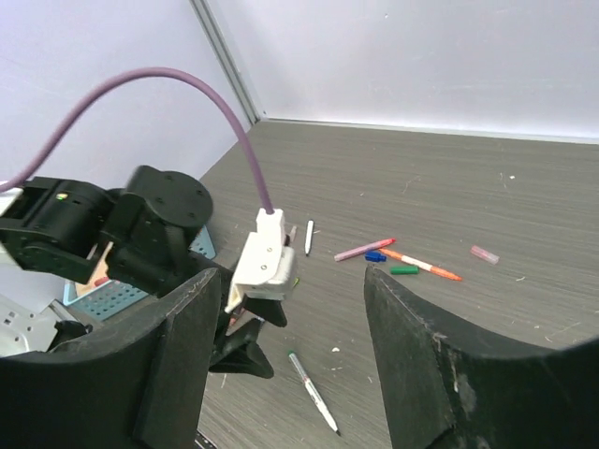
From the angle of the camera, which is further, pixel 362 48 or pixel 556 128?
pixel 362 48

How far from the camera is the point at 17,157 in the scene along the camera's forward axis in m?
0.71

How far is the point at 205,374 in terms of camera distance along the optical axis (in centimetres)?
12.7

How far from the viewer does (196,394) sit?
11.4cm

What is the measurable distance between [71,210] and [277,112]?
0.84 m

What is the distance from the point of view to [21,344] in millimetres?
472

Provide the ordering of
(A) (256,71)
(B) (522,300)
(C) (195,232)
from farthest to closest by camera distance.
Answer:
(A) (256,71) > (B) (522,300) > (C) (195,232)

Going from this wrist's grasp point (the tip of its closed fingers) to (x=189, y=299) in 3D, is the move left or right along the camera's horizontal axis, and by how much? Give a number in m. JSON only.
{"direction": "left", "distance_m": 0.029}

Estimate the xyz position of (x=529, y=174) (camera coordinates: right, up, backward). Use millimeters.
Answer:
(396, 92, -614)

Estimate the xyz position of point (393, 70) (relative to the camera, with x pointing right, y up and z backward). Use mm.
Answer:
(206, 330, -761)

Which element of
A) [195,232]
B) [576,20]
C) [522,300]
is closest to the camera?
[195,232]

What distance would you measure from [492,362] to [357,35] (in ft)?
2.69

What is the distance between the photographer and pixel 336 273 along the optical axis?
61.3 centimetres

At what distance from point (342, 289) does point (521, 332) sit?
0.816 ft

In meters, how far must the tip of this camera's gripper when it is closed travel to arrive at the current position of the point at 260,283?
0.15

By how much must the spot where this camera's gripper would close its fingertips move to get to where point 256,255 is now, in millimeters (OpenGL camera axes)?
(-29, -5, -158)

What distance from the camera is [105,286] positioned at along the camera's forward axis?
675 millimetres

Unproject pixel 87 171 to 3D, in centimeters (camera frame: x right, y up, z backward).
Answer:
(-46.5, 12.9, -81.9)

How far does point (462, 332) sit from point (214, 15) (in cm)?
104.7

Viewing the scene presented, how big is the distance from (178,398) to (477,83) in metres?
0.76

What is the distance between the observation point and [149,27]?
84.0cm

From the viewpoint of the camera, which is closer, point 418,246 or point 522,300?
point 522,300

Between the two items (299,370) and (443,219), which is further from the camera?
(443,219)

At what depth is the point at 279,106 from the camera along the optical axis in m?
1.04

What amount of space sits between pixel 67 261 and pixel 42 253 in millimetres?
20

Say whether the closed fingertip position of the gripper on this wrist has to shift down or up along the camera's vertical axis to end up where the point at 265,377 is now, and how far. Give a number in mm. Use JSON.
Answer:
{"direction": "down", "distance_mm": 145}

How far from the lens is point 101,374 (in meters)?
0.06
